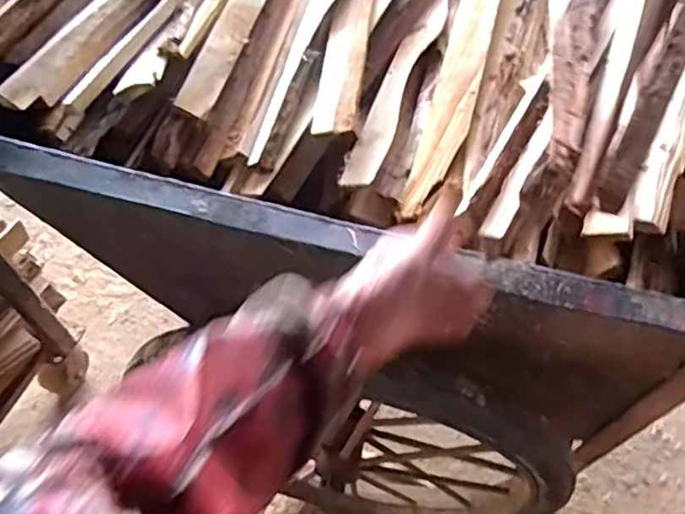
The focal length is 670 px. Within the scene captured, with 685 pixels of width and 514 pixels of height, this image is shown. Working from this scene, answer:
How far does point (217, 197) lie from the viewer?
708 millimetres

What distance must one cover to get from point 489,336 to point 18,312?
2.937 feet

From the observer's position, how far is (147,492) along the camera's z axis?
342 millimetres

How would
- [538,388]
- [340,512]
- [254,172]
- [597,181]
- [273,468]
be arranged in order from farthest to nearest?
[340,512] > [538,388] > [254,172] > [597,181] > [273,468]

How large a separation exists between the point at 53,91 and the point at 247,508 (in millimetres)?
608

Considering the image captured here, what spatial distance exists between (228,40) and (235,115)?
0.107m

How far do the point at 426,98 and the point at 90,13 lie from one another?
0.450 meters

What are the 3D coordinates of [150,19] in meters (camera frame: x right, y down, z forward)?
(-0.250, -0.309, 0.865)

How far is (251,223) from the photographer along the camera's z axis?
69.2 centimetres

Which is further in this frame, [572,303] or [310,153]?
[310,153]

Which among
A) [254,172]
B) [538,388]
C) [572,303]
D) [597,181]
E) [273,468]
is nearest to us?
[273,468]

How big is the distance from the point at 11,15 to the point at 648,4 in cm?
69.9

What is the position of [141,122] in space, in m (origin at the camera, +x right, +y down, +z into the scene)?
(-0.253, -0.170, 0.841)

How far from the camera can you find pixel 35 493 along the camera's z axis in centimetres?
31.8

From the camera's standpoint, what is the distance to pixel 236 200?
0.704 m

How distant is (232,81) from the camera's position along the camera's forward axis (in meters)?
0.862

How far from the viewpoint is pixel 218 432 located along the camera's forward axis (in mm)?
377

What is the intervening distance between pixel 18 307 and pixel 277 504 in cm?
61.9

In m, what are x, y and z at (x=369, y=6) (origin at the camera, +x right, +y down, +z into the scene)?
(0.037, -0.346, 0.914)

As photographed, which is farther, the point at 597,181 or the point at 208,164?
the point at 208,164

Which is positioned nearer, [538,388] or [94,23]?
[94,23]

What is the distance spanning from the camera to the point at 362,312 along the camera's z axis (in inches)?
17.17

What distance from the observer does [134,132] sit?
2.758ft
